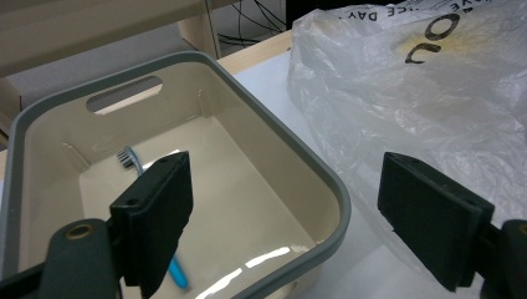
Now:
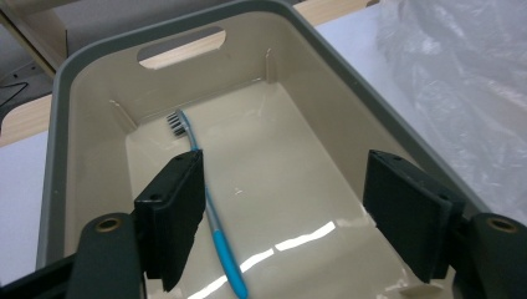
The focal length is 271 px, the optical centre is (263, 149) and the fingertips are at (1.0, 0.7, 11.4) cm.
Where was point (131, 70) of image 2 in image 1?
[81, 116]
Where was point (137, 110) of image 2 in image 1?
[89, 151]
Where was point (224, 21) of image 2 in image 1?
[159, 72]
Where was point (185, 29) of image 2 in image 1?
[126, 80]
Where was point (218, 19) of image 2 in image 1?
[153, 70]
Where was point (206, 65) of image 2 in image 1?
[149, 107]
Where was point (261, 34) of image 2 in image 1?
[191, 79]
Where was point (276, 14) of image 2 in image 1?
[201, 63]
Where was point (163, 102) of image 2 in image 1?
[113, 142]
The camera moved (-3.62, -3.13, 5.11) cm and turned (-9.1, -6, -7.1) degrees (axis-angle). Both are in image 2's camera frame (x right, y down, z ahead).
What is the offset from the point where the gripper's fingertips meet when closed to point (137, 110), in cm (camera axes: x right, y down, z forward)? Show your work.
Match in image 1: (89, 151)
Lens distortion: small
With the camera's turn undone = (89, 151) rotated by (9.1, 6, 7.1) degrees = (128, 90)
Disparity in y = 90 − 110 = -20 px
Pixels from centre = 90 − 149 = -59 px
Depth = (focal length × move down − pixels from centre × move ahead) / disparity = (271 × (-3.13) − (-59) × 5.11) / (-20) = (-848.23 − (-301.49)) / (-20) = -546.74 / (-20) = 27.3 cm
Right of the camera = (x − centre x) × depth / focal length = (137 − 263) × 27.3 / 271 = -12.7 cm
Down from the camera = (y − centre y) × depth / focal length = (110 − 149) × 27.3 / 271 = -3.9 cm
From the fingertips = (right, down, depth) − fingertips = (-12.7, -3.9, 27.3) − (1.0, 0.7, 11.4) = (-13.7, -4.6, 15.9) cm
Between the fingers? no
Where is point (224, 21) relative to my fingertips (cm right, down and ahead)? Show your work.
Match in image 1: (159, 72)
Lens distortion: small
With the camera's turn undone = (159, 72) rotated by (9.1, 6, 7.1) degrees = (198, 15)
Disparity in x = 198 − 224 = -26 px
Pixels from centre = 198 − 263 = -65 px
Depth = (focal length × move right − pixels from centre × move ahead) / disparity = (271 × (-3.62) − (-65) × 5.11) / (-26) = (-981.02 − (-332.15)) / (-26) = -648.87 / (-26) = 25.0 cm
Right of the camera = (x − centre x) × depth / focal length = (224 − 263) × 25.0 / 271 = -3.6 cm
Down from the camera = (y − centre y) × depth / focal length = (21 − 149) × 25.0 / 271 = -11.8 cm
From the fingertips = (right, down, depth) − fingertips = (-3.6, -11.8, 25.0) − (1.0, 0.7, 11.4) = (-4.6, -12.5, 13.6) cm
Between the fingers? no
